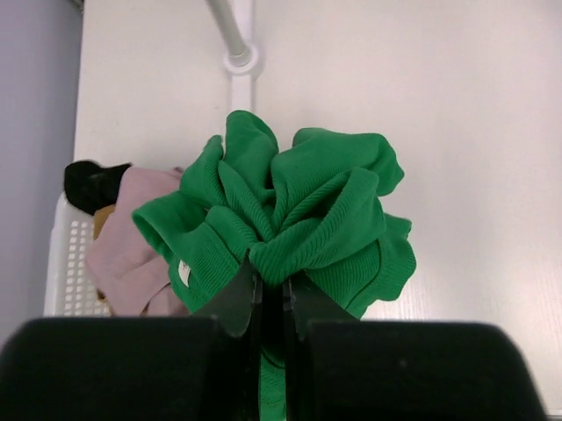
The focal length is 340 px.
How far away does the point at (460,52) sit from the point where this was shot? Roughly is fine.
Somewhere near 48 centimetres.

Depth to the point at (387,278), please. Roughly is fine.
It's about 16 centimetres away.

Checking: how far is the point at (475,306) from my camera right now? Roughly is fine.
Approximately 43 centimetres.

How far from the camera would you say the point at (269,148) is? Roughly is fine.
Its depth is about 17 centimetres.

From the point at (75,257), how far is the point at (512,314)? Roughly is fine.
Just about 55 centimetres.

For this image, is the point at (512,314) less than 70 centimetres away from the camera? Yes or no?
Yes

